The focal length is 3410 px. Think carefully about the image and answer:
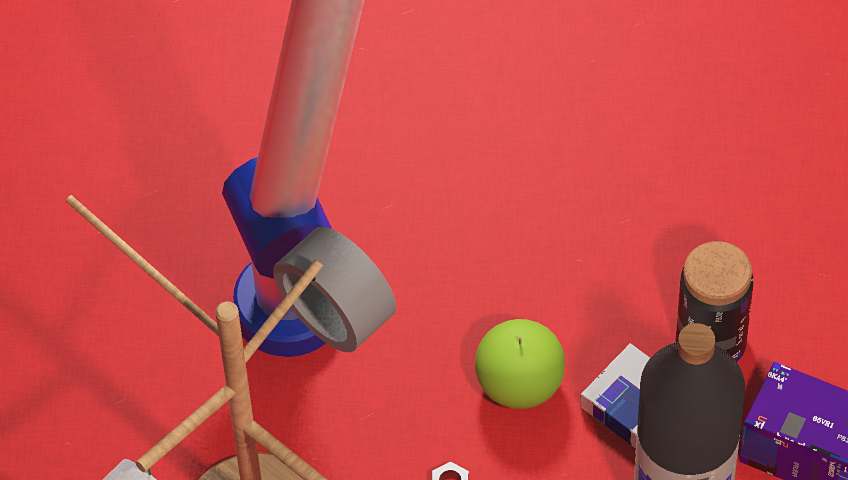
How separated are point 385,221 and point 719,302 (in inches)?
14.45

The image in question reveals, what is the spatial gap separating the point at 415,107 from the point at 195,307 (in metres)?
0.565

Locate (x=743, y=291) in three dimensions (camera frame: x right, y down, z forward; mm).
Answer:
(284, 46, 3023)

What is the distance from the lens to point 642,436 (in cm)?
289.8

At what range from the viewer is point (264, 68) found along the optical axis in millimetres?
3316

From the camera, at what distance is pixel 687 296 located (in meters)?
3.038

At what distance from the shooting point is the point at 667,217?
321.7 centimetres

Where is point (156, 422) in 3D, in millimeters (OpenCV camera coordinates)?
(-245, 167, 3114)

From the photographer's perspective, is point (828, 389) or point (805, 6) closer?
point (828, 389)

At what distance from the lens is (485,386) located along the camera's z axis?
10.095 ft

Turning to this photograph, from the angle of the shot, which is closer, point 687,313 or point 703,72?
point 687,313

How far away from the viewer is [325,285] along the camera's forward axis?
9.283 ft

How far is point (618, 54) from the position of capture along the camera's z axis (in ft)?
10.877

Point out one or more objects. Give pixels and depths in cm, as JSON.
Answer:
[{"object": "bottle", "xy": [689, 411], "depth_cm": 282.3}]

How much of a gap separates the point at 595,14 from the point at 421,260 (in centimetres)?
32.8

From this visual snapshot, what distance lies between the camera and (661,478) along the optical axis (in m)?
2.920

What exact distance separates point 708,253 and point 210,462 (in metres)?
0.489

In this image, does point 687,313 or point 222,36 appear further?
point 222,36
